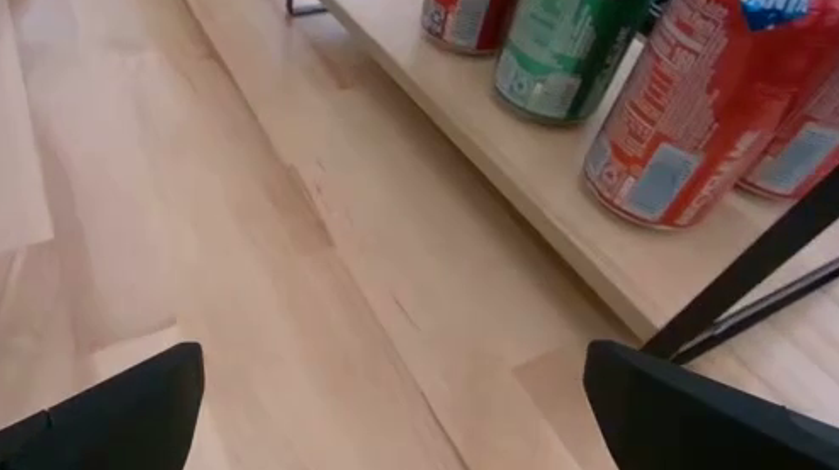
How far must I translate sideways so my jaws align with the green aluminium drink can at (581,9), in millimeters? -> right 101 mm
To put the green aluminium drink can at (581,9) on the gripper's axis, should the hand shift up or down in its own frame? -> up
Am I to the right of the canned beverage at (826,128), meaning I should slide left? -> no
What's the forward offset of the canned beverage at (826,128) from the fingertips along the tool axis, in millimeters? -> 169 mm
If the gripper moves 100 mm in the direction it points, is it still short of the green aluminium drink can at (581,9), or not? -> yes
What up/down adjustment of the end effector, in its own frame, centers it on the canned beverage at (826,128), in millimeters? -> up 27 mm
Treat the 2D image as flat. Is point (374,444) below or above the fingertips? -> below
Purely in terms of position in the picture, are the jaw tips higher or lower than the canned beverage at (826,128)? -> lower
